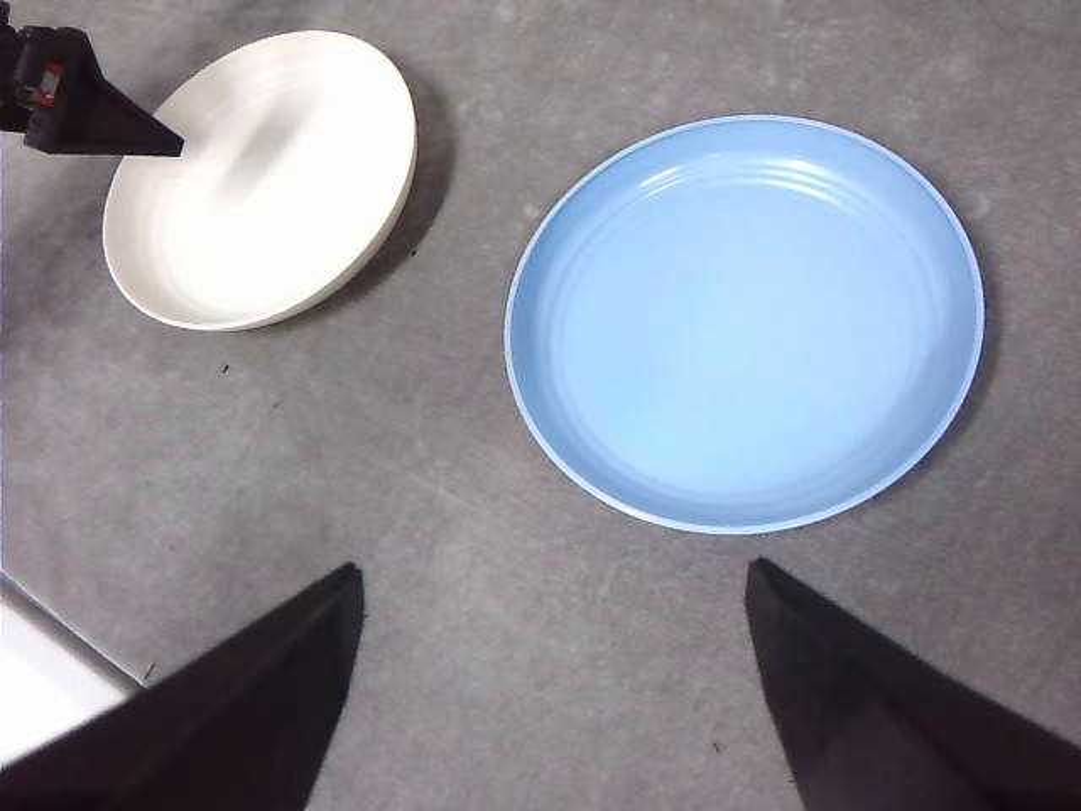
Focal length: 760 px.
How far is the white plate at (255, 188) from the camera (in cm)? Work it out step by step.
Actual span ≈ 19.7 cm
Opposite edges: (123, 293), (402, 76)
Span in the image = √((402 − 123)² + (293 − 76)²) = 353 px
Distance from the camera = focal length × actual span ÷ span in the image = 760 × 19.7 ÷ 353 = 42.4 cm
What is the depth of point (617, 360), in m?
0.35
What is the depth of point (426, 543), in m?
0.35
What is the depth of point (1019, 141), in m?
0.35
